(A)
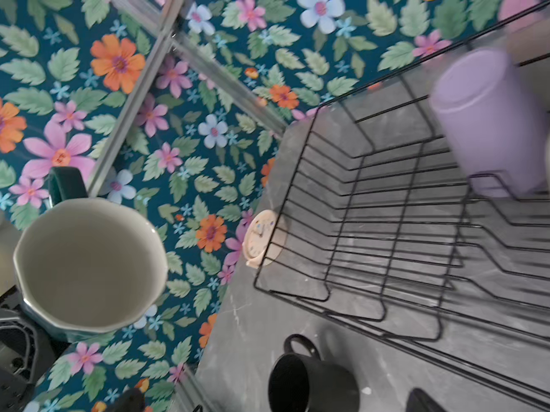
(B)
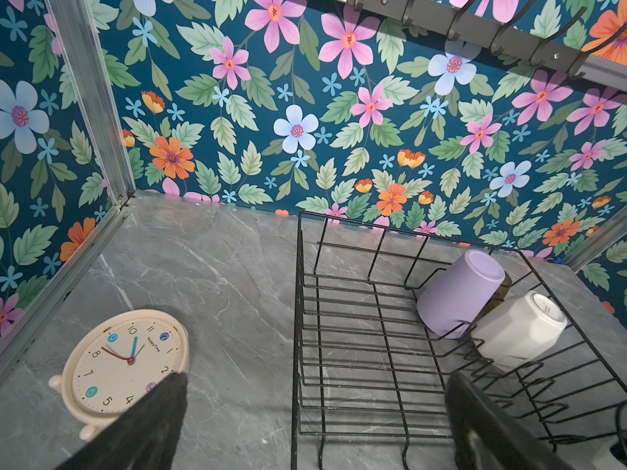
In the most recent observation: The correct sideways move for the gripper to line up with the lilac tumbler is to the right.
